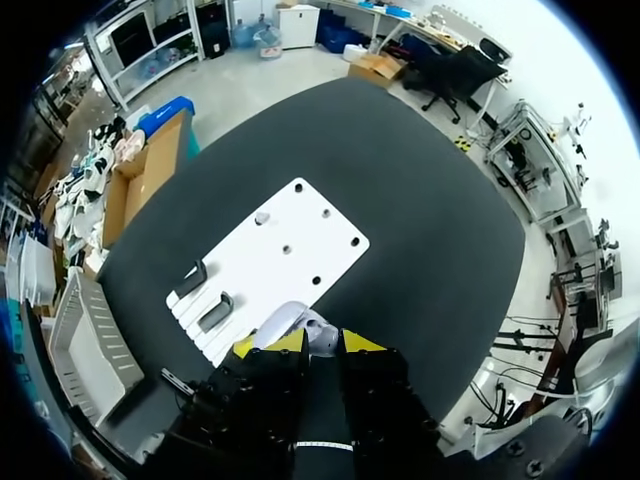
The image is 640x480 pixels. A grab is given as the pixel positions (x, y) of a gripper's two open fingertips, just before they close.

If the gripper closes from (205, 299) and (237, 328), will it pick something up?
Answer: Yes

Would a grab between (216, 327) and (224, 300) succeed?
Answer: No

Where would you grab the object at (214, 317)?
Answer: [[211, 302], [230, 325]]

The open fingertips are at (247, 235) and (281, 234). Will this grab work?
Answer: No

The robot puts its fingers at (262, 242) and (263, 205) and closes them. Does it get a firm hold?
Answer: Yes

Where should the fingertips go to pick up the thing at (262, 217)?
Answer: [[243, 219], [285, 225]]

